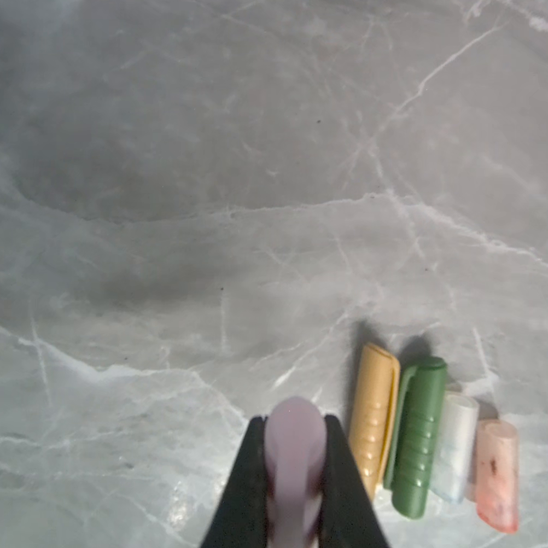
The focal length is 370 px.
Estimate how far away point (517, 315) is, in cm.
15.8
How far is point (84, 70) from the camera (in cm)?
13.6
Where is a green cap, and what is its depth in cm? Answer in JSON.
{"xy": [423, 383], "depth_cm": 14.4}
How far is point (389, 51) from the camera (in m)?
0.148
